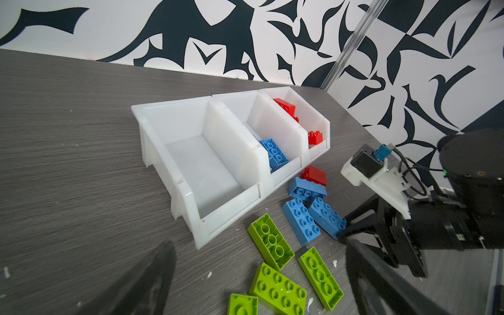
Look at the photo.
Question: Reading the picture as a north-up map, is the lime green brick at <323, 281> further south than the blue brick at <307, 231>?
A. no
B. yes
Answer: B

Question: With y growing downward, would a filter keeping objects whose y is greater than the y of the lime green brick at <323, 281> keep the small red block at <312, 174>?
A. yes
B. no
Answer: B

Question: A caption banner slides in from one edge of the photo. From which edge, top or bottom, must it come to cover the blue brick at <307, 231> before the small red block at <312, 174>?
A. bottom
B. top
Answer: A

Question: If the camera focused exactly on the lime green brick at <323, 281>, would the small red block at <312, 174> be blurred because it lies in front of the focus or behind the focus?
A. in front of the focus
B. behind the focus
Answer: B

